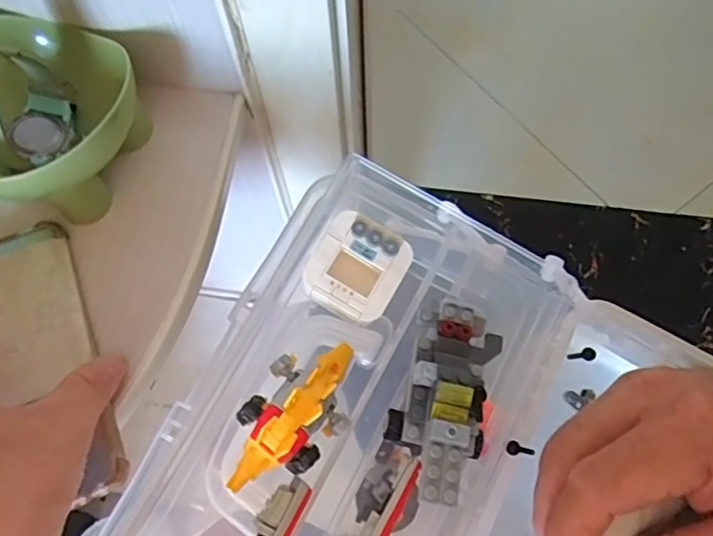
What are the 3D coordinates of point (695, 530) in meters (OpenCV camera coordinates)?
(0.132, 0.102, 0.230)

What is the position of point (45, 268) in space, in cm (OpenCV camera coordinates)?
(-18.6, 0.0, 35.4)

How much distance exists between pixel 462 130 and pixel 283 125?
67.8 cm

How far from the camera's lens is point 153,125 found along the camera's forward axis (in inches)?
15.94

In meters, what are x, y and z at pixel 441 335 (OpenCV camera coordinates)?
(0.039, 0.031, 0.271)

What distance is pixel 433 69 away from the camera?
102.1 cm

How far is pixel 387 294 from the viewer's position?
261 millimetres

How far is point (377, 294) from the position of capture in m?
0.261

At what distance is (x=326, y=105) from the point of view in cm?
41.7

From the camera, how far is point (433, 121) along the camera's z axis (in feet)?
3.510

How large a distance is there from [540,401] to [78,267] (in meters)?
0.288

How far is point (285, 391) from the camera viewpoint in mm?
255

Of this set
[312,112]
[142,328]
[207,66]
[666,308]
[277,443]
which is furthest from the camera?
[666,308]

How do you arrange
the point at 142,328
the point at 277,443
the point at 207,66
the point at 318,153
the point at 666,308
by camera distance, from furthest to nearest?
the point at 666,308 → the point at 318,153 → the point at 207,66 → the point at 142,328 → the point at 277,443

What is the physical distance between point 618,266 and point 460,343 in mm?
767

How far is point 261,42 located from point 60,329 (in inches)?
8.24

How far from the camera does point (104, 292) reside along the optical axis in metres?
0.362

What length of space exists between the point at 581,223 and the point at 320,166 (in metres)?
0.607

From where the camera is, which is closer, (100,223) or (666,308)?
(100,223)

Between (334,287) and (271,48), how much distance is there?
0.187m

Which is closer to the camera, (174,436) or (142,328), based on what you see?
(174,436)

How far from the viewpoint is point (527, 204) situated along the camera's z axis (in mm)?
970

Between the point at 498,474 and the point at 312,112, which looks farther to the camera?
the point at 312,112
